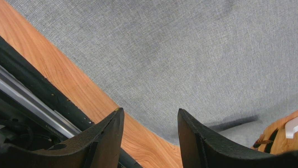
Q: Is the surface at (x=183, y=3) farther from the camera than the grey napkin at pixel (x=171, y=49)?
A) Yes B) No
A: B)
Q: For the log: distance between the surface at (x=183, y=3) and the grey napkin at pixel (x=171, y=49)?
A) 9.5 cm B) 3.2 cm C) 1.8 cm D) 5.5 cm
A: D)
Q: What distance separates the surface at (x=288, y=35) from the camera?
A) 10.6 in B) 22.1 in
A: A)
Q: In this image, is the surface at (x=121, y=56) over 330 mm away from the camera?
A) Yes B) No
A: B)
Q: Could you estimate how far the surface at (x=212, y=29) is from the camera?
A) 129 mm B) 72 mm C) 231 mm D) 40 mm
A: C)
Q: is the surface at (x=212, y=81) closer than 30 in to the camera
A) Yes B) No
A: A)
